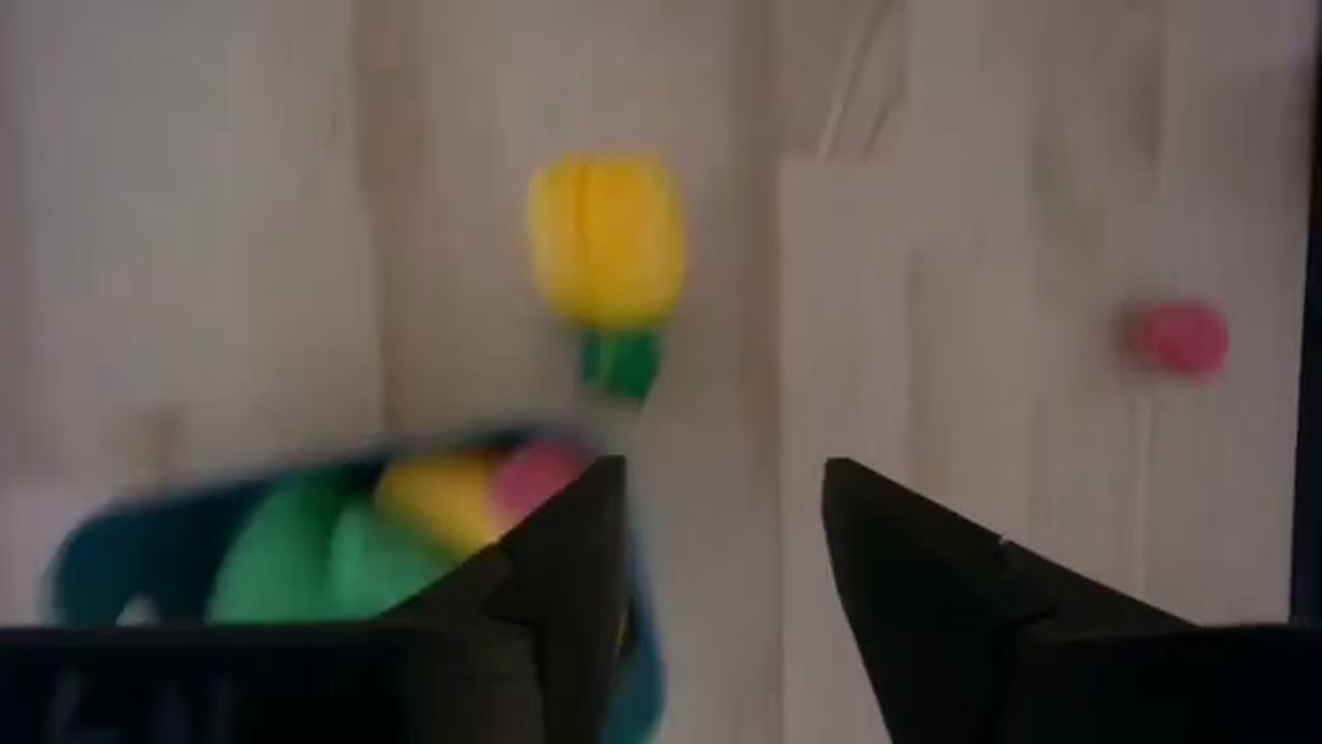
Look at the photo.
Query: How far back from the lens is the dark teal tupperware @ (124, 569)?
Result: Around 18 centimetres.
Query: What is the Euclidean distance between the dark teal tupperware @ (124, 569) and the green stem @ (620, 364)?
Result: Around 15 centimetres.
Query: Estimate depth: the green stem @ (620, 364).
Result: Around 21 centimetres.
